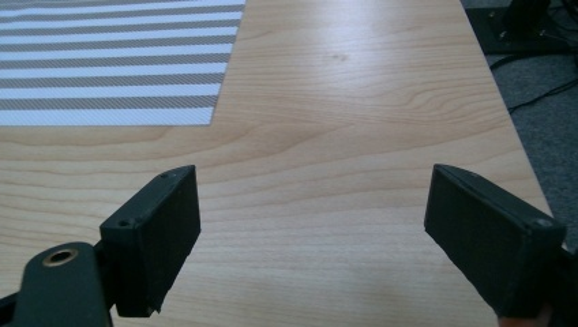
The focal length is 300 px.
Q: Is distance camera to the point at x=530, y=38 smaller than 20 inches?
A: no
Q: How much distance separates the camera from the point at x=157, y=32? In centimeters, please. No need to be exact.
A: about 25 centimeters
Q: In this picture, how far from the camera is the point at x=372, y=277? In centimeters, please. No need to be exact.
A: about 13 centimeters
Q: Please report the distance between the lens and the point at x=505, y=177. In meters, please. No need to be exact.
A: about 0.15 meters
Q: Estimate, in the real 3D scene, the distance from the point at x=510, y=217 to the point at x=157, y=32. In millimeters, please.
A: about 274 millimeters
